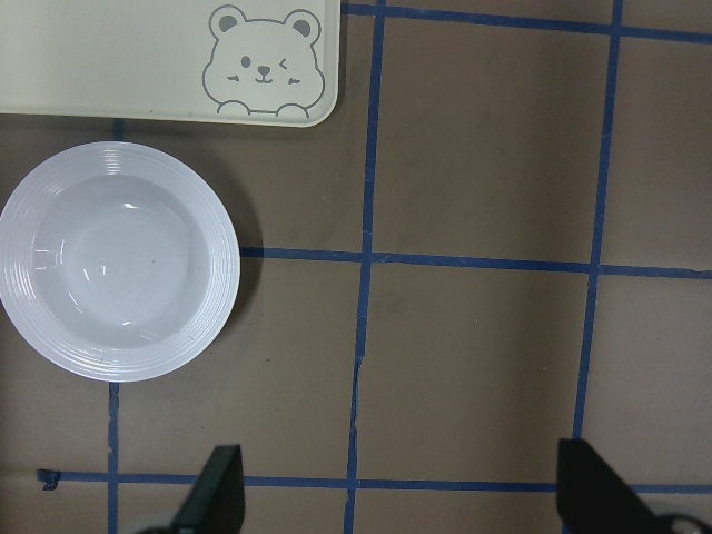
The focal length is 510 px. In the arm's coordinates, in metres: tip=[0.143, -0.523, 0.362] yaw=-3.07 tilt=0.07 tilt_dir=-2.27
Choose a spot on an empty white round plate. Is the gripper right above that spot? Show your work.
Empty white round plate: pixel (117, 261)
Spot straight below the gripper: (353, 310)
Gap right in the picture ≈ -0.228 m
Gap up in the picture ≈ 0.053 m
Picture right, in the arm's axes = (cos(yaw), sin(yaw)) = (cos(-3.07), sin(-3.07)) = (-0.997, -0.072)
Picture up, in the arm's axes = (-sin(yaw), cos(yaw)) = (0.072, -0.997)
Move = gap right × picture right + gap up × picture up = -0.228 × (-0.997, -0.072) + 0.053 × (0.072, -0.997) = (0.231, -0.036) m
Goal = tip + move = (0.143, -0.523) + (0.231, -0.036) = (0.374, -0.559) m
Distance to move = √(0.231² + (-0.036)²) = 0.234 m
Lined up (within 0.02 m)? 0.234 ≥ 0.02, so no
